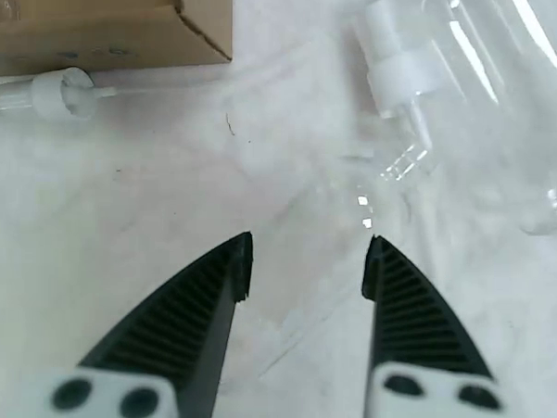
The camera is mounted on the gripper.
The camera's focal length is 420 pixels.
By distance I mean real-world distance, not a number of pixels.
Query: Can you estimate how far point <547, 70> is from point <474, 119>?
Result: 1.2 inches
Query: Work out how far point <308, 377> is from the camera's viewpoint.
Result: 7.3 inches
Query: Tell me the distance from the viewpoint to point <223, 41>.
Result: 7.0 inches
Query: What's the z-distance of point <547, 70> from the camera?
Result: 6.3 inches
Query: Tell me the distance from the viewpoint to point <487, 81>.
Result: 6.6 inches
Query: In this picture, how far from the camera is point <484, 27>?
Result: 6.6 inches
